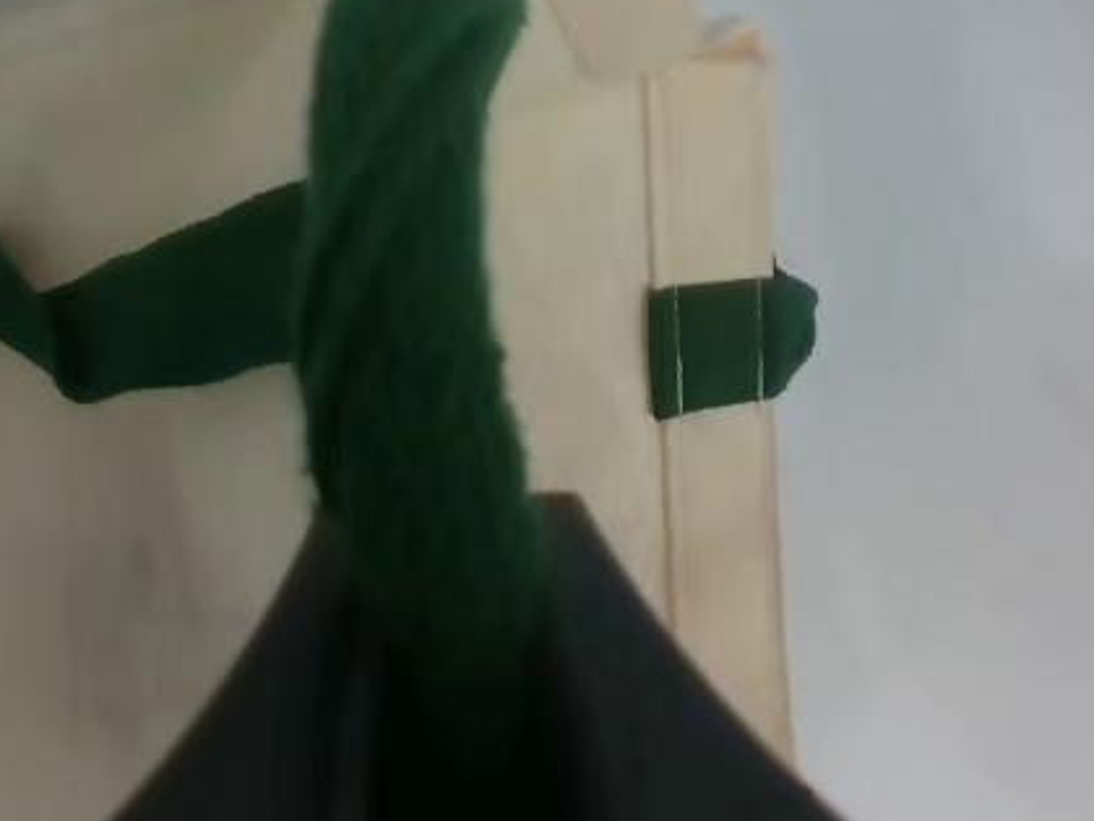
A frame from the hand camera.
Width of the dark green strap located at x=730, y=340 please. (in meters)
About 0.036 m.
